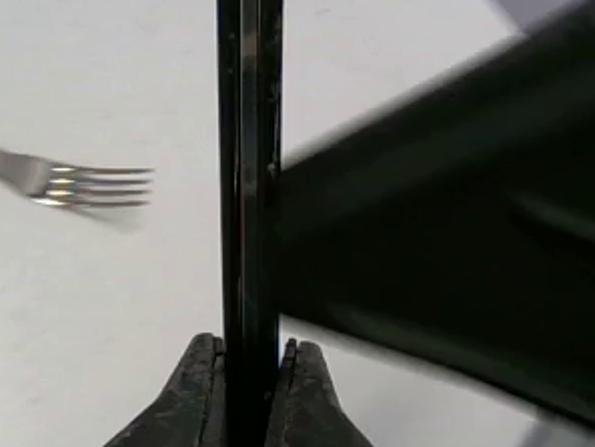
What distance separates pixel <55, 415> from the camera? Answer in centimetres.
34.1 cm

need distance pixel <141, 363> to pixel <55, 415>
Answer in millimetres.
49 mm

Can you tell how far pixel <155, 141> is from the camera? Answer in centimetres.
43.8 cm

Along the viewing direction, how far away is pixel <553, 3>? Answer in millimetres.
714 mm

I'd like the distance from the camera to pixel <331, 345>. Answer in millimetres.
437 mm

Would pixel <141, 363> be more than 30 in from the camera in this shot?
No

